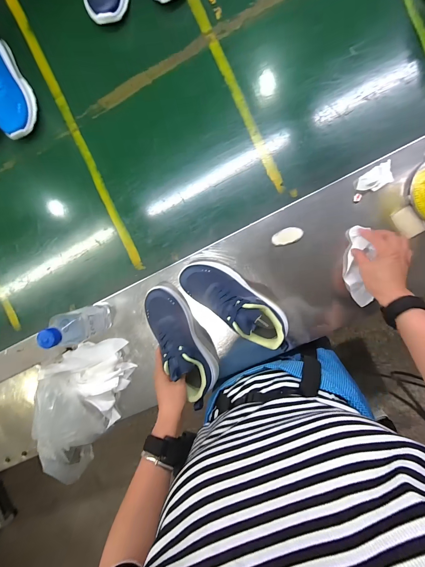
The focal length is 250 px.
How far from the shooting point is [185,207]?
21.58 inches

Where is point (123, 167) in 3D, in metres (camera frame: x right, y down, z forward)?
(-0.190, -0.249, 0.540)

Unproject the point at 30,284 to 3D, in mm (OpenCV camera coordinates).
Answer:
(-436, 3, 603)

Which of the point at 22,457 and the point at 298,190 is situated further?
the point at 22,457

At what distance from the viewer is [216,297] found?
454 mm

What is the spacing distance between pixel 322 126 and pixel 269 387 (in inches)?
20.03

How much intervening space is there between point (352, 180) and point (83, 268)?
1.959 ft

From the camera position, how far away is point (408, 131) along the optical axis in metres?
0.49

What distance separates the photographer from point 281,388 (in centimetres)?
39.8

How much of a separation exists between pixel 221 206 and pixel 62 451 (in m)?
0.61

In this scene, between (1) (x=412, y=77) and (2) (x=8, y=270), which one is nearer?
(1) (x=412, y=77)

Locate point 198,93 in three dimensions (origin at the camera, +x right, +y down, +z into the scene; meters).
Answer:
(-0.029, -0.398, 0.528)

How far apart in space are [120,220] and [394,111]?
594mm

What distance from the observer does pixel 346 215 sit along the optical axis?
0.50 meters

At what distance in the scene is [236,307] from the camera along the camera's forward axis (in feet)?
1.42

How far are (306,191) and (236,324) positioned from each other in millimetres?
314

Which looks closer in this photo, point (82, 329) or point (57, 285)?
point (82, 329)

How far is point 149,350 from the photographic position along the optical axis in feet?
1.82

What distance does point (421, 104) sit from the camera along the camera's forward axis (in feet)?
1.57

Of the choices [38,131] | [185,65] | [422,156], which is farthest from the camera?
[38,131]

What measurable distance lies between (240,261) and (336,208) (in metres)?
0.22

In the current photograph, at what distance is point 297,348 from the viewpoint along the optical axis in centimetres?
54.7

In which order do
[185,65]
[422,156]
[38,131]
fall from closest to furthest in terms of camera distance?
[422,156] → [185,65] → [38,131]
